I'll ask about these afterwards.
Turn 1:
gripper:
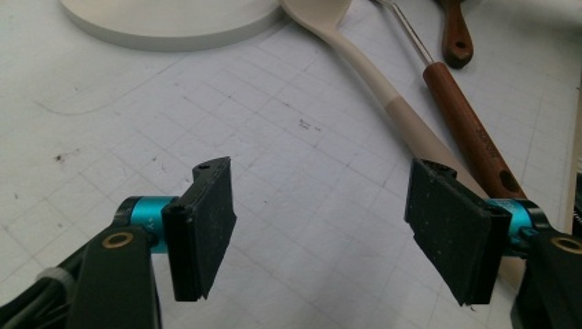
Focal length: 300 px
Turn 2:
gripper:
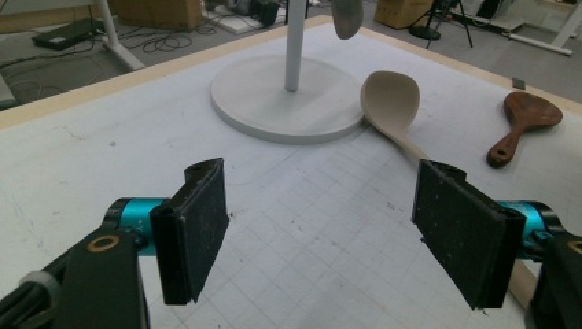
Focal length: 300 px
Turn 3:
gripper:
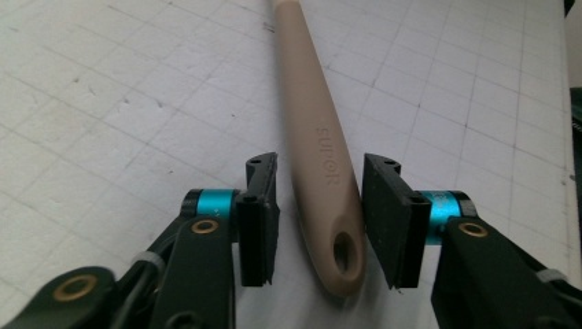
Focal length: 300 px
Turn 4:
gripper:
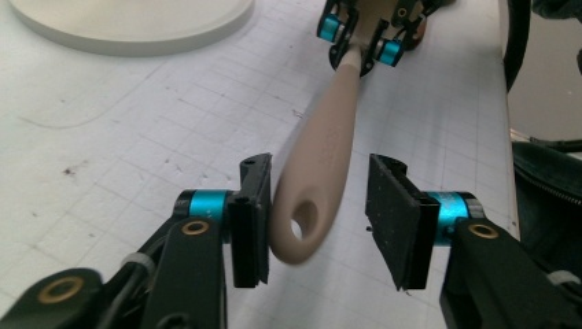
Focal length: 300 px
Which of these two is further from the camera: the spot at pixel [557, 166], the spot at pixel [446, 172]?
the spot at pixel [557, 166]
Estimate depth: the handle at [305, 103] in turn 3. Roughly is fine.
10cm
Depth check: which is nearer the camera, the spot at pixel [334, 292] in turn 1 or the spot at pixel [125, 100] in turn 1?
the spot at pixel [334, 292] in turn 1
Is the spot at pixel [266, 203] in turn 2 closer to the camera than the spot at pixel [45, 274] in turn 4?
no
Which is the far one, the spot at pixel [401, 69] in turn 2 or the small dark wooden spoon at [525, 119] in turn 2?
the spot at pixel [401, 69] in turn 2
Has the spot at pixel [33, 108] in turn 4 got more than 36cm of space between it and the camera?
no
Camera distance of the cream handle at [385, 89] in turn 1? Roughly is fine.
21cm
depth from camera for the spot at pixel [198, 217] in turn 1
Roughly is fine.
7cm
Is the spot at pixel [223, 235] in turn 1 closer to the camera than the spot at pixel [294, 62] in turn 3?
yes
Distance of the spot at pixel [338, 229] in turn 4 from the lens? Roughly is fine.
17cm
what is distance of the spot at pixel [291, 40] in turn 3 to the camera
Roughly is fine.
13cm
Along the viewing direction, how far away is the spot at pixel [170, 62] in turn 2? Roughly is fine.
44cm
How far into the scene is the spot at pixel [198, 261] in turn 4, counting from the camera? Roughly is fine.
6cm
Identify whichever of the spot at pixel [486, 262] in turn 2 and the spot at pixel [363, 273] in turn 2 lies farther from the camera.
the spot at pixel [363, 273] in turn 2
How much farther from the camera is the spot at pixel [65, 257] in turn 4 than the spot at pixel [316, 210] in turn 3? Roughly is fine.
6cm
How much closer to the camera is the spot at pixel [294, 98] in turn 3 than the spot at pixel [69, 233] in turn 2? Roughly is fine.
12cm
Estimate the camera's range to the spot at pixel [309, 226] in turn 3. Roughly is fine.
8cm
